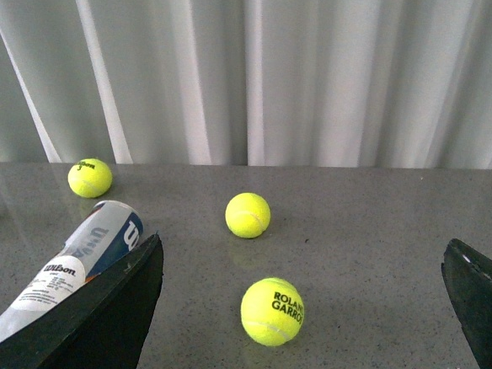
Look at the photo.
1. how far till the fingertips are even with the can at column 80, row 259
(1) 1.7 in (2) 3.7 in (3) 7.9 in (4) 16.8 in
3
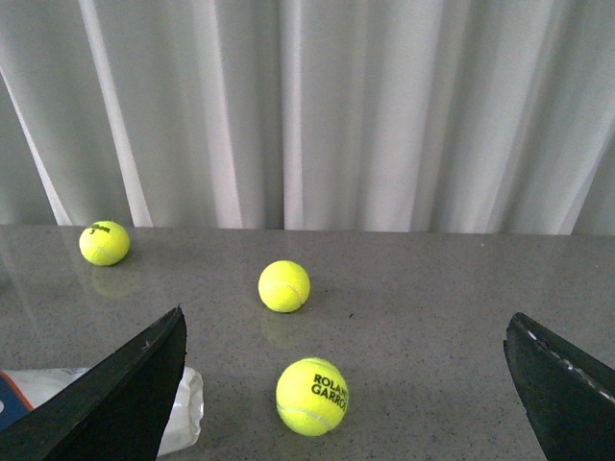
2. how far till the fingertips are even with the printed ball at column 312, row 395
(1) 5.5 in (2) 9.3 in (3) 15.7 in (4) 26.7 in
1
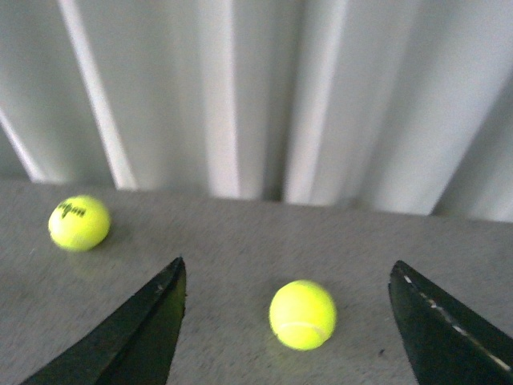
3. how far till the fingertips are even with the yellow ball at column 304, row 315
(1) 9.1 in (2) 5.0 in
2
